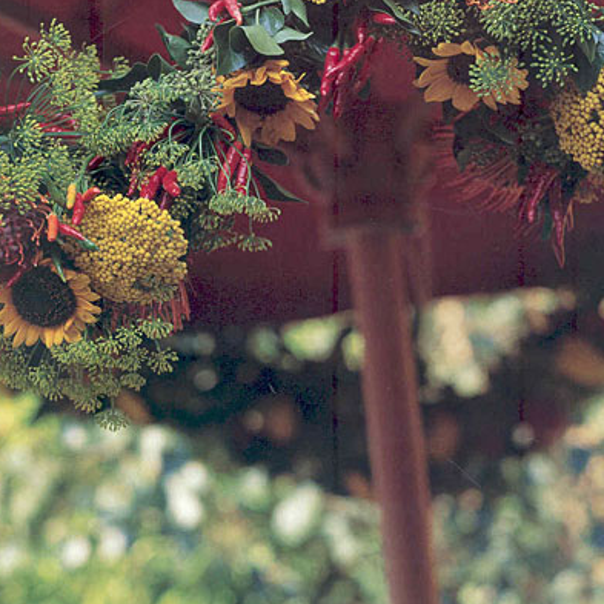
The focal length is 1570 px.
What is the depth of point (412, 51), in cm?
134.5
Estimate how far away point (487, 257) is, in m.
1.54
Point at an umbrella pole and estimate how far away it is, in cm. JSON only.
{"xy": [392, 415], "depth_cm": 156.4}
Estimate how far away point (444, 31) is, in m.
1.31
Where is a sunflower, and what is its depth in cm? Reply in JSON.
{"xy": [46, 306], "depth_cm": 131.6}
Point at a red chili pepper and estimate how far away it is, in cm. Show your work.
Pixel: (328, 77)
Opposite edges: (320, 111), (334, 45)
Size in pixels = √((334 - 320)² + (111 - 45)²) = 67 px
True size ≈ 5.7 cm
Depth = focal length × true size / size in pixels = 1570 × 5.7 / 67 = 133.6 cm
